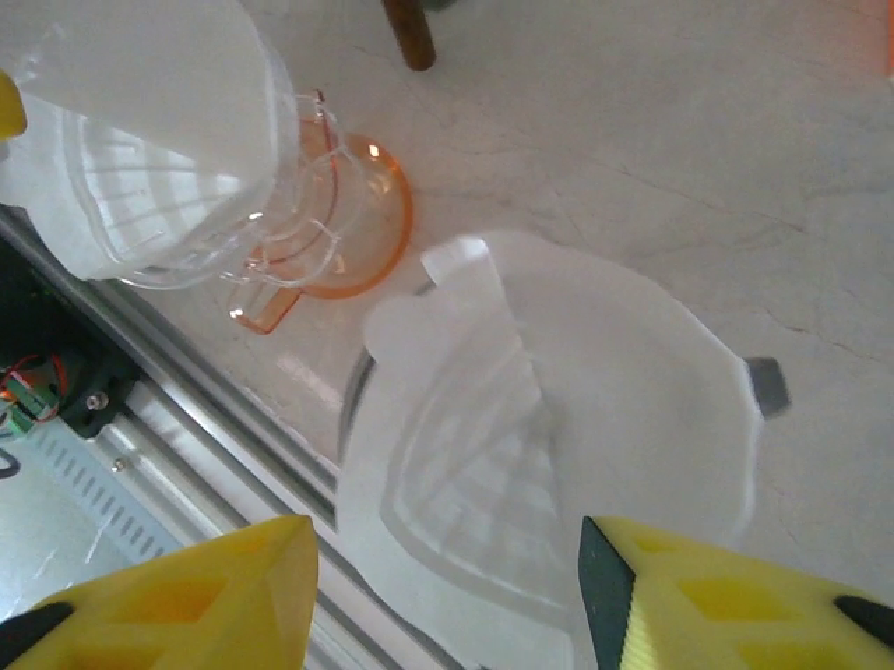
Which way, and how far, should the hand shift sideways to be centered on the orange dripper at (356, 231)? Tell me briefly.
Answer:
Roughly 57 mm left for the orange dripper at (356, 231).
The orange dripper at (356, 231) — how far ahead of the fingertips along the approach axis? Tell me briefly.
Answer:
Still 281 mm.
